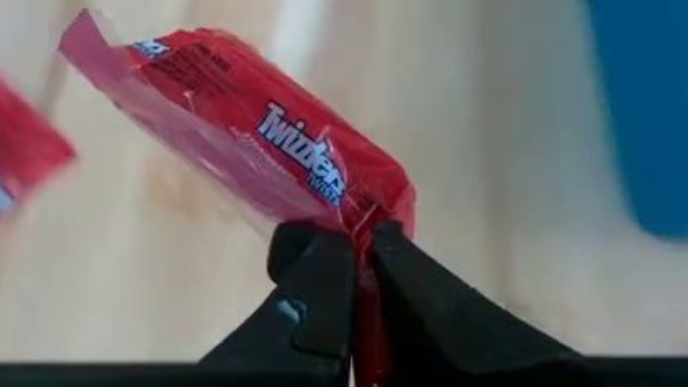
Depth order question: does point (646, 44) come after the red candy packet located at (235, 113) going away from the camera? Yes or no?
yes
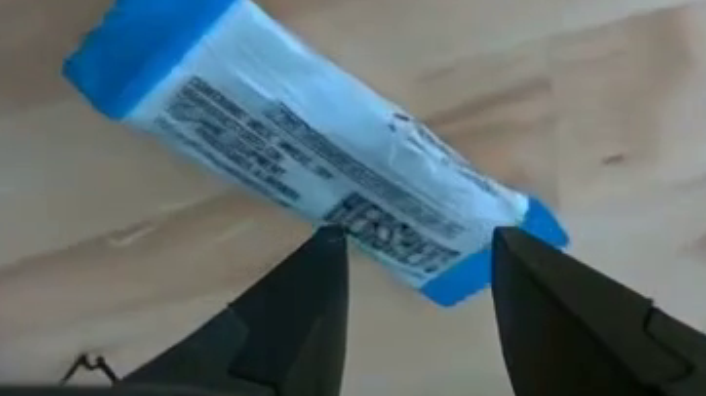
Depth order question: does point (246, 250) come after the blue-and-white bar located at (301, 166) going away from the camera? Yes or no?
yes
